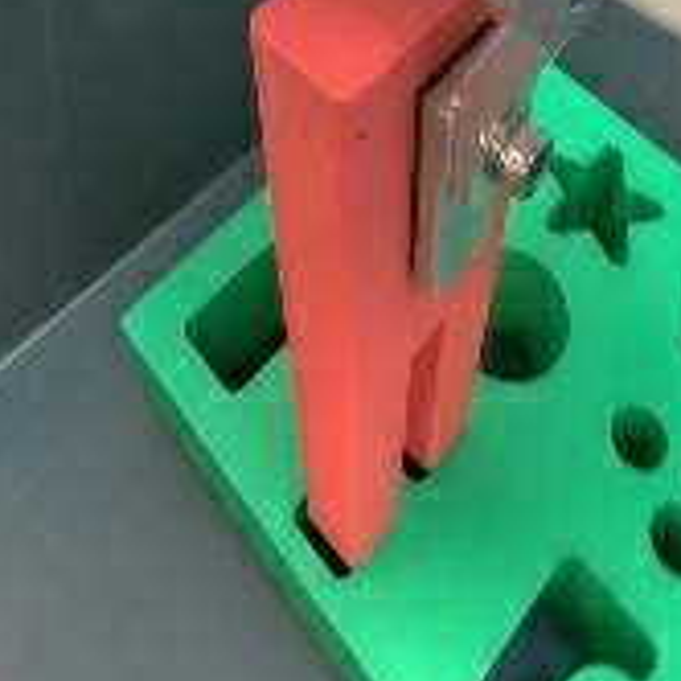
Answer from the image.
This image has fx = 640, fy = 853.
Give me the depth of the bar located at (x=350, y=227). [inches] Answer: 4.7in.
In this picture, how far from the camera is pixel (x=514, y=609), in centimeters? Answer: 21.9cm.
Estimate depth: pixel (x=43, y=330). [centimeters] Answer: 32.7cm.
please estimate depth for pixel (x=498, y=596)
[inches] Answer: 8.7in.
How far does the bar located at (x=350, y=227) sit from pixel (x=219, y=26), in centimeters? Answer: 24.6cm.
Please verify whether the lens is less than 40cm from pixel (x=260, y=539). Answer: Yes.
